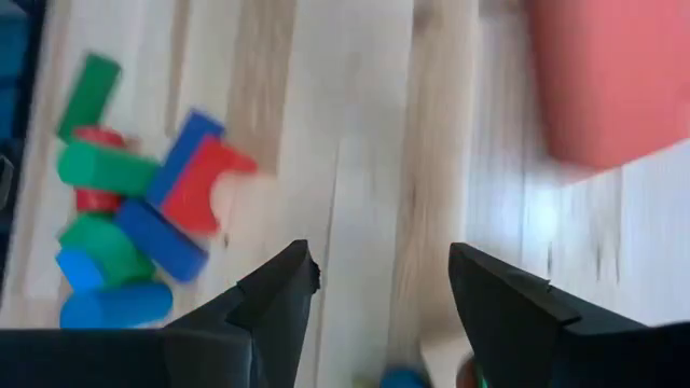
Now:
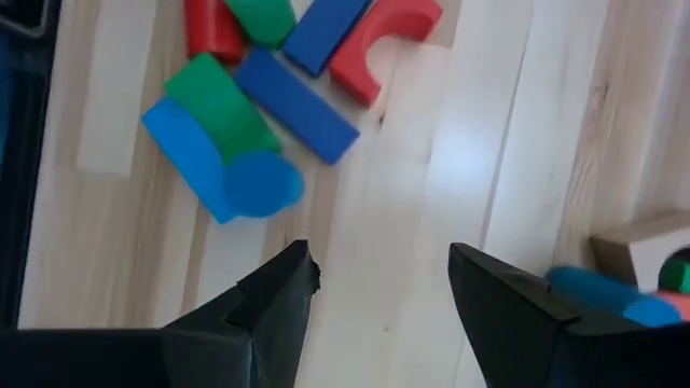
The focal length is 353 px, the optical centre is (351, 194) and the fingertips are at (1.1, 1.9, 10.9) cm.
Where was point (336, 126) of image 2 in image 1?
[190, 250]
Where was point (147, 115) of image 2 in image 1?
[59, 257]
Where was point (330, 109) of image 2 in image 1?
[184, 238]
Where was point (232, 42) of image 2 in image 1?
[109, 199]
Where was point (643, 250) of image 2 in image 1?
[433, 359]
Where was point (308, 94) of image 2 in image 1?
[165, 229]
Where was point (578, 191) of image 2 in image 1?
[401, 300]
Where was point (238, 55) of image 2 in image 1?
[113, 207]
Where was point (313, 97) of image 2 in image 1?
[168, 231]
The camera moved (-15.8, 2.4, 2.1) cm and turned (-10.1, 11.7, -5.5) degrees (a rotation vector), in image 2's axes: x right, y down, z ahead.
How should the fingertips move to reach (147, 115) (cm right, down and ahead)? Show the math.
Match in image 1: (59, 257)
Lens distortion: small
Corrected for the turn = (59, 257) rotated by (10.1, -11.7, 5.5) degrees = (-88, 163)
Parallax in x = -88 - 147 = -235 px
Pixels from centre = -88 - 351 = -439 px
Depth = (focal length * move right - pixels from centre * move ahead) / parallax = (353 * (-15.8) - (-439) * 2.1) / (-235) = (-5577.4 - (-921.9)) / (-235) = -4655.5 / (-235) = 19.8 cm
Right of the camera ≈ -11.6 cm
Down from the camera ≈ -4.5 cm
Offset = (right, down, depth) - fingertips = (-11.6, -4.5, 19.8) - (1.1, 1.9, 10.9) = (-12.7, -6.4, 8.9) cm
Between the fingers? no
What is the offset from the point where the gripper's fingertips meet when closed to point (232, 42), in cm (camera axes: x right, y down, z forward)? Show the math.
Match in image 1: (109, 199)
Lens distortion: small
Corrected for the turn = (109, 199) rotated by (10.1, -11.7, 5.5) degrees = (-19, 99)
Parallax in x = -19 - 232 = -251 px
Pixels from centre = -19 - 351 = -370 px
Depth = (focal length * move right - pixels from centre * move ahead) / parallax = (353 * (-15.8) - (-370) * 2.1) / (-251) = (-5577.4 - (-777)) / (-251) = -4800.4 / (-251) = 19.1 cm
Right of the camera = (x - centre x) * depth / focal length = (232 - 351) * 19.1 / 353 = -6.4 cm
Down from the camera = (y - centre y) * depth / focal length = (42 - 194) * 19.1 / 353 = -8.2 cm
Offset = (right, down, depth) - fingertips = (-6.4, -8.2, 19.1) - (1.1, 1.9, 10.9) = (-7.5, -10.1, 8.2) cm
Between the fingers? no
